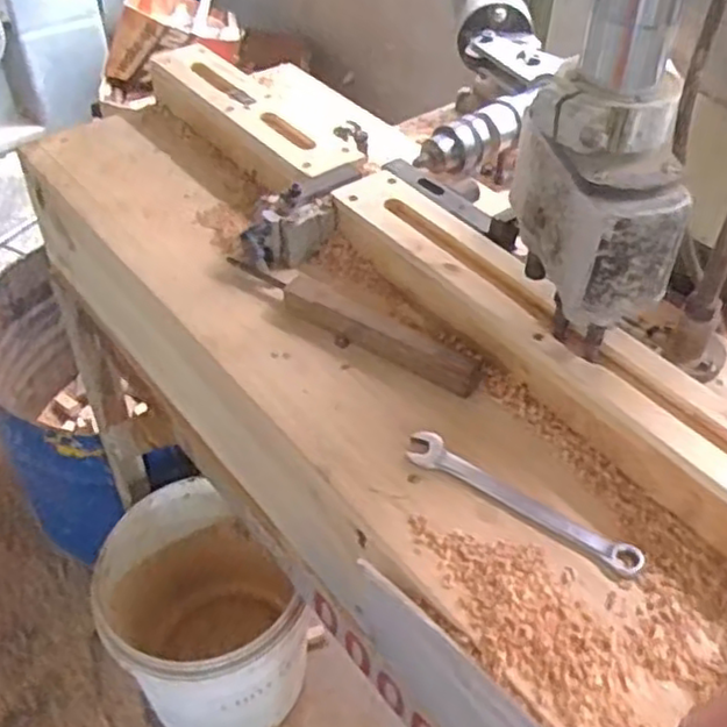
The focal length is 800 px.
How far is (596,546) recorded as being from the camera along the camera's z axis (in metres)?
0.533

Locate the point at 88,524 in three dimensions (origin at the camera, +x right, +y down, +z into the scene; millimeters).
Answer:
(-485, 283, 1465)

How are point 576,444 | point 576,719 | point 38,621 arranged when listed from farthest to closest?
point 38,621, point 576,444, point 576,719

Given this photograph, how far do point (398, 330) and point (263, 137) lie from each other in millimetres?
269

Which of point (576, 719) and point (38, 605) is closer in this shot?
point (576, 719)

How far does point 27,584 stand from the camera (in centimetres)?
152.0

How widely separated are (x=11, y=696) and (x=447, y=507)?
44.30 inches

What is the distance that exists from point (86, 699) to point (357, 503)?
3.432 feet

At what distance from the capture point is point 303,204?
0.708m

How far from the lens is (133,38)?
2.263 m

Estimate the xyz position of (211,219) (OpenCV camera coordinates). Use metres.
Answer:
(-0.147, -0.140, 0.774)

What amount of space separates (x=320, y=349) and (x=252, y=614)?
1.029 meters

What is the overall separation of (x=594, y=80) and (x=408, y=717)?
496mm

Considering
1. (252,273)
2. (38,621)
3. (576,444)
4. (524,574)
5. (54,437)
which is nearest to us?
(524,574)

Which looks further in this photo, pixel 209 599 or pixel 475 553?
pixel 209 599

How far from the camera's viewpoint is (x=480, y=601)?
49.9cm

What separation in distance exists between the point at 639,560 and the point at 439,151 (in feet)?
1.476

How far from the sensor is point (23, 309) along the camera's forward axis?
61.97 inches

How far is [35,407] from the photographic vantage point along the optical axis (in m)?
1.711

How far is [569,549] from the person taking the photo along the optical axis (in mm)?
531

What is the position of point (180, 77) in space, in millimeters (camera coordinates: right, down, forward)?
(-190, -299, 829)

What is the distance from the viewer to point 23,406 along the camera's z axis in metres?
1.691

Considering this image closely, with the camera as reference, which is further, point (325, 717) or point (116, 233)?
point (325, 717)
